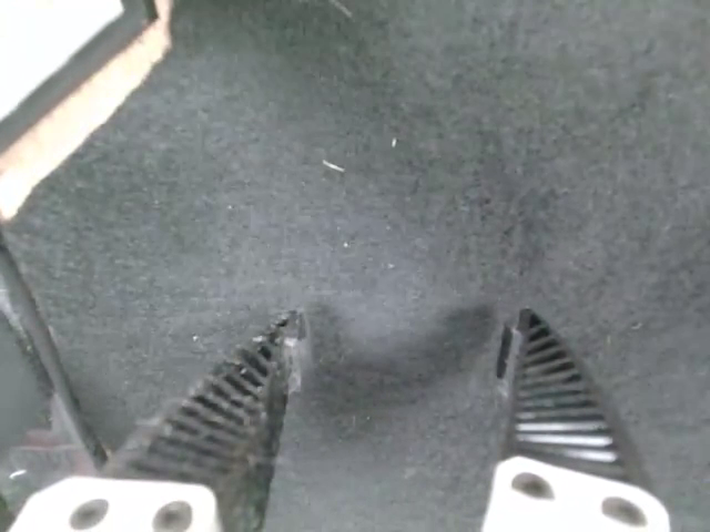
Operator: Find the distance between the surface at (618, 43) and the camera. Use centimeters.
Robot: about 9.8 cm
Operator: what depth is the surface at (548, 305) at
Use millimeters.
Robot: about 130 mm
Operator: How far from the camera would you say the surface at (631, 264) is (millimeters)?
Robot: about 124 mm
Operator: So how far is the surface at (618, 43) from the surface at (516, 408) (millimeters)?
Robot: about 73 mm
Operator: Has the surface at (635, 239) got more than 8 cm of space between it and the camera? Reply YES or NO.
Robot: YES
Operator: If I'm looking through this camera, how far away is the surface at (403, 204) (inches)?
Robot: about 4.6 in
